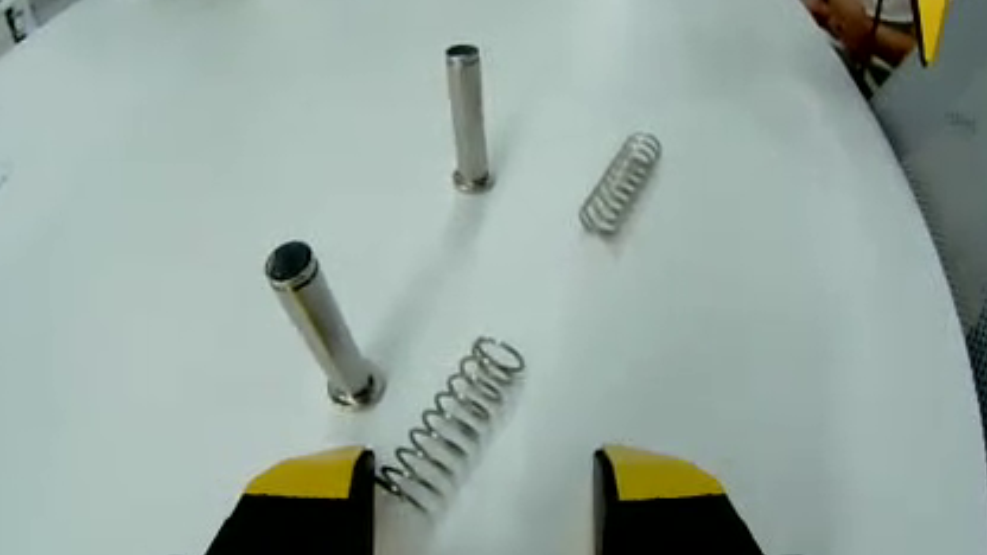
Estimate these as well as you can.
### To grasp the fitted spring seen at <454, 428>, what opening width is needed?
The breadth of the fitted spring seen at <454, 428> is about 1.7 cm.

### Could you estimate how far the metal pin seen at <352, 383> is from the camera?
From where the picture was taken, the metal pin seen at <352, 383> is about 13.0 cm away.

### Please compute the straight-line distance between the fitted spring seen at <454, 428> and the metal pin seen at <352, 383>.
From the fitted spring seen at <454, 428> to the metal pin seen at <352, 383> it is 3.0 cm.

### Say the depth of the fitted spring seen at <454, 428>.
The camera sees the fitted spring seen at <454, 428> at a depth of 13.0 cm.

